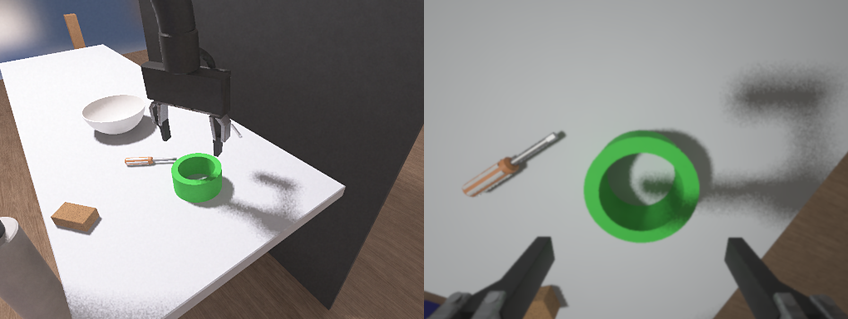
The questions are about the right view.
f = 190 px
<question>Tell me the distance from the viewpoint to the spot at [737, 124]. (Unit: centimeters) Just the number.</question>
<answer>19.6</answer>
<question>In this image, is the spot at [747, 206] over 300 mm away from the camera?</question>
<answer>No.</answer>
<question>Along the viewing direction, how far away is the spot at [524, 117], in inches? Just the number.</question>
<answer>7.8</answer>
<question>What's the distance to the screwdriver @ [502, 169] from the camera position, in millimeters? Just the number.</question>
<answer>195</answer>
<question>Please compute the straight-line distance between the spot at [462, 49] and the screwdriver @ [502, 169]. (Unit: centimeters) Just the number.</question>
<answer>11.7</answer>
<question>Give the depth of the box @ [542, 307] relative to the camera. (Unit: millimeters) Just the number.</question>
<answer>238</answer>
